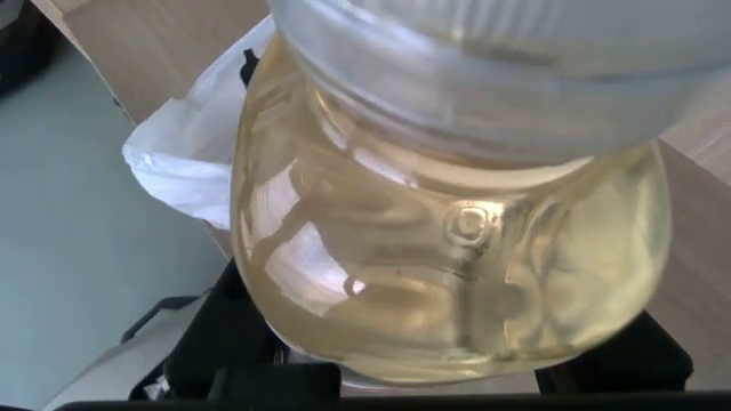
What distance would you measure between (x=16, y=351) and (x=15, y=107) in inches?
37.55

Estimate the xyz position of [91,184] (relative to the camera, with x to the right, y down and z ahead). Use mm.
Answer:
(-957, -72, 1291)

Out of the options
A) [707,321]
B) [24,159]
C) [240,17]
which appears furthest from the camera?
[24,159]

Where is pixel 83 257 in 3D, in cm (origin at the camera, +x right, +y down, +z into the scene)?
(-90.5, 17.0, 118.4)

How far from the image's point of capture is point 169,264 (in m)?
1.166

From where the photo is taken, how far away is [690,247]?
0.393 meters

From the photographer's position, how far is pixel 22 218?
1.244m

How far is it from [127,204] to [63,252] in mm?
239

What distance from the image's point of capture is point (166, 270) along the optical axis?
3.800ft

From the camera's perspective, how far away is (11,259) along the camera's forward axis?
118.6 centimetres

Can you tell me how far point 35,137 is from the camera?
4.527 ft

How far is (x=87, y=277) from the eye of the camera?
115.6 centimetres

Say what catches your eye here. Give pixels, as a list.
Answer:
- bottle [456,230]

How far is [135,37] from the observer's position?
545 mm

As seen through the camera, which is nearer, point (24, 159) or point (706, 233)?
point (706, 233)

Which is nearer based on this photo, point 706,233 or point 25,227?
point 706,233

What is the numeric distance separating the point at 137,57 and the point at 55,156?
3.761ft

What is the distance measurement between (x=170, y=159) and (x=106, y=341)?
102.6 centimetres
